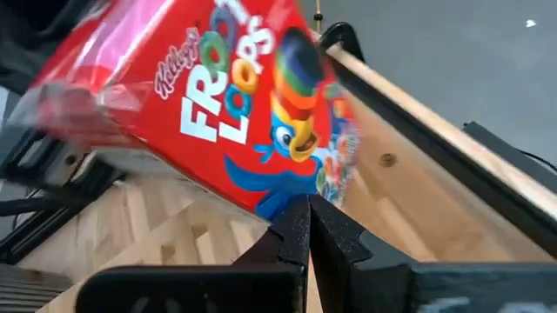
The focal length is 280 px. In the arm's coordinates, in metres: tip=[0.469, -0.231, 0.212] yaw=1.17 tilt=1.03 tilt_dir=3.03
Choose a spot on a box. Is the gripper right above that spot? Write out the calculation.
Box: pixel (235, 113)
Going straight down, the gripper lands at: (388, 290)
Offset right in the image ≈ -0.011 m
Offset up in the image ≈ 0.020 m
Image right, in the arm's axes = (cos(yaw), sin(yaw)) = (cos(1.17), sin(1.17)) = (0.390, 0.921)
Image up, in the arm's axes = (-sin(yaw), cos(yaw)) = (-0.921, 0.390)
Move = offset right × image right + offset up × image up = -0.011 × (0.390, 0.921) + 0.020 × (-0.921, 0.390) = (-0.023, -0.002) m
Target = tip + move = (0.469, -0.231) + (-0.023, -0.002) = (0.446, -0.233) m
Length of the move = √((-0.023)² + (-0.002)²) = 0.023 m
Lined up (within 0.02 m)? 0.023 ≥ 0.02, so no
